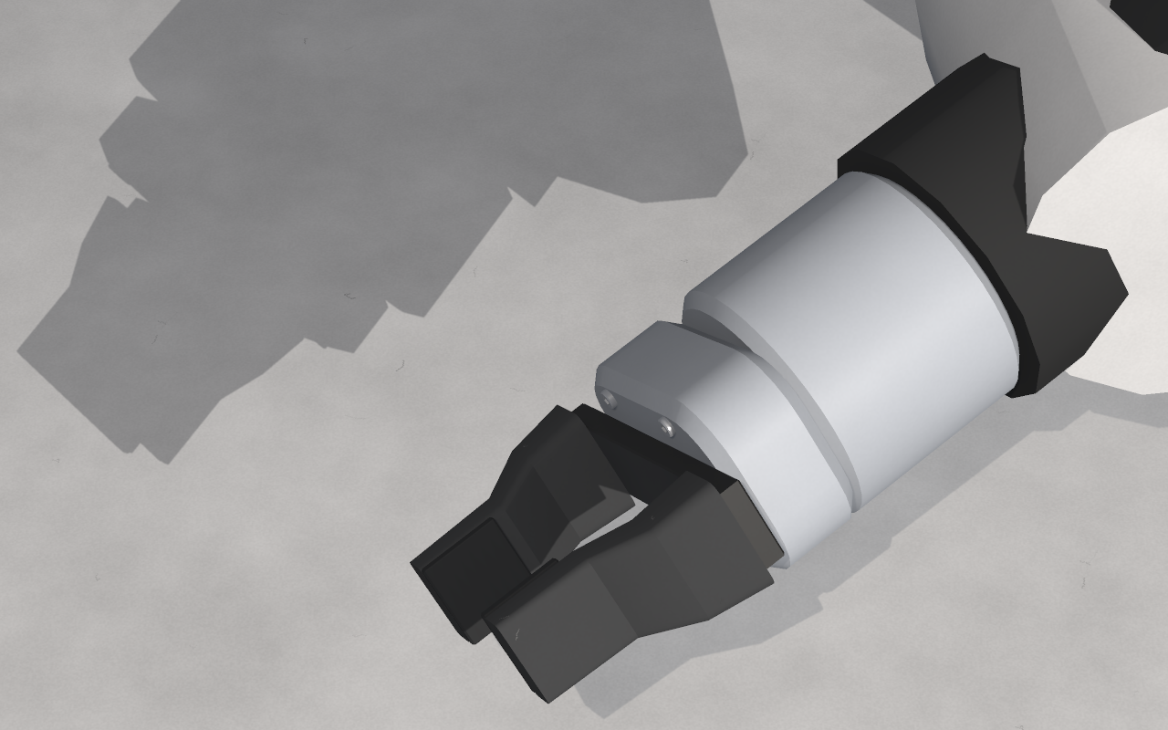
The point at <859, 272> appears at a camera distance of 0.64 metres.
The vector from the point at <564, 525> to the point at <519, 637> has a length of 0.07 metres.
Along the camera's viewing axis, the point at <519, 637> is 0.62 metres out.
Seen from the camera, the point at <1002, 135> lies at a depth of 0.65 metres.
From the look of it, the point at <742, 318> is 0.64 metres from the camera.
